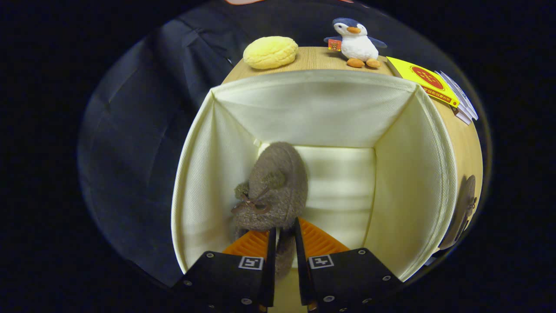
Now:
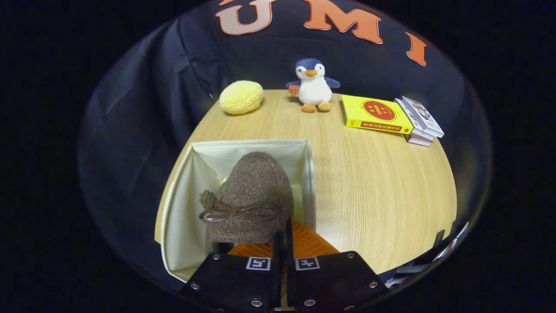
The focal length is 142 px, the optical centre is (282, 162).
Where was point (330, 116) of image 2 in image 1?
[381, 75]
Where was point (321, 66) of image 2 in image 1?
[363, 26]
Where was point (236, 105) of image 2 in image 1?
[266, 58]
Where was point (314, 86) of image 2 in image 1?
[358, 43]
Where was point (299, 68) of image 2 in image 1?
[338, 24]
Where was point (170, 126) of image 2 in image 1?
[187, 97]
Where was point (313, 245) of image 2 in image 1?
on the gripper
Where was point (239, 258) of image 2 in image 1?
on the gripper
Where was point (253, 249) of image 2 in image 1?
on the gripper
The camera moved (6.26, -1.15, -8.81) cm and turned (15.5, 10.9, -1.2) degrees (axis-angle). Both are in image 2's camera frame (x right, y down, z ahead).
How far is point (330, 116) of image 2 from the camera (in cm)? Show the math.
Match in image 1: (381, 75)
Lens distortion: too large to triangulate
Depth by eye ≈ 46.2 cm
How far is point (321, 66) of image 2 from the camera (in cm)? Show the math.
Match in image 1: (363, 26)
Lens distortion: too large to triangulate
Depth by eye ≈ 35.9 cm
